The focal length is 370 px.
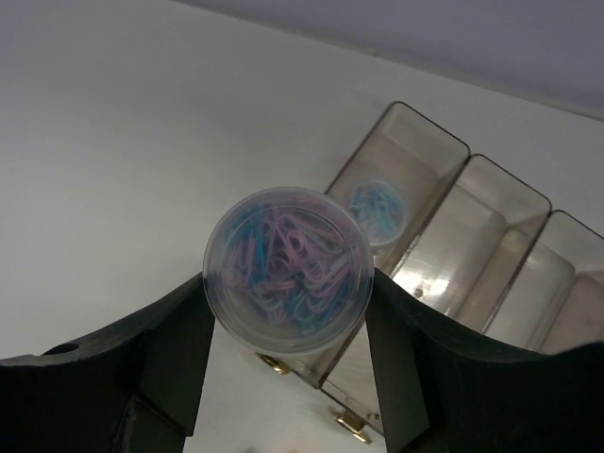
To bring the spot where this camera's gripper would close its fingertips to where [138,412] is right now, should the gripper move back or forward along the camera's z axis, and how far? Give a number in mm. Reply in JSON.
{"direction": "back", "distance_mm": 70}

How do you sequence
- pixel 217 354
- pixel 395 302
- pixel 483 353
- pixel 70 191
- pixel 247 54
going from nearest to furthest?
pixel 483 353
pixel 395 302
pixel 217 354
pixel 70 191
pixel 247 54

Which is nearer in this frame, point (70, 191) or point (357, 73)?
point (70, 191)

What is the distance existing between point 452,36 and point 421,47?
33mm

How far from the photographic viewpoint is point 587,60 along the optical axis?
0.333m

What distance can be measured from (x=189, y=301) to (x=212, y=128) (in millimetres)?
276

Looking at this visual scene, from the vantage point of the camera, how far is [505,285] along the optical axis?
0.338 metres

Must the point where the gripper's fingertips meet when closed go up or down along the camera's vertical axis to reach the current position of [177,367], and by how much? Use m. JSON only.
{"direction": "down", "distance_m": 0.019}

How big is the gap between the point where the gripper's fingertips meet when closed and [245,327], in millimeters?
26

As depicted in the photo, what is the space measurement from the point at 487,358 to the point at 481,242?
31.4 cm

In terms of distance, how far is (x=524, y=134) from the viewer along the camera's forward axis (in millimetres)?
372

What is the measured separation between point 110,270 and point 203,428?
15.6cm

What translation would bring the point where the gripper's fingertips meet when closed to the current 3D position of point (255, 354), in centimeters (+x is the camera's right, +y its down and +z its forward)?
(-3.6, 8.7, 16.7)

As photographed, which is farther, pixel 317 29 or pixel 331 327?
pixel 317 29

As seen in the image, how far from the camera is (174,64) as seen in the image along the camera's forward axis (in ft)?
1.208

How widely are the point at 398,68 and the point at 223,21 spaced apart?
18.7 cm

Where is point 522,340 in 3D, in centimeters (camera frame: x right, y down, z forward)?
(19.5, 9.9, 33.0)

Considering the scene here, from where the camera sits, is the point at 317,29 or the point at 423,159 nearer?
the point at 423,159

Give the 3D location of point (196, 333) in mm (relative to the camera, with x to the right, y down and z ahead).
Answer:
(-34, 33, 118)

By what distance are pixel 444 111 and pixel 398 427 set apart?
34.3cm

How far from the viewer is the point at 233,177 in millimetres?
347

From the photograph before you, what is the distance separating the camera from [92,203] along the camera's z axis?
13.21 inches

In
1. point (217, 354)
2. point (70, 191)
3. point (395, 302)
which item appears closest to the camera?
point (395, 302)

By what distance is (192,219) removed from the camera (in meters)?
0.337

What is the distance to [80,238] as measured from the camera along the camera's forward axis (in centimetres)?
32.9

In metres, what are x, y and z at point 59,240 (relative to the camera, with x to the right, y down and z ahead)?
(-0.216, 0.010, 0.327)

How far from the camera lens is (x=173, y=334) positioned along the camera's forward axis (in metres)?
0.099
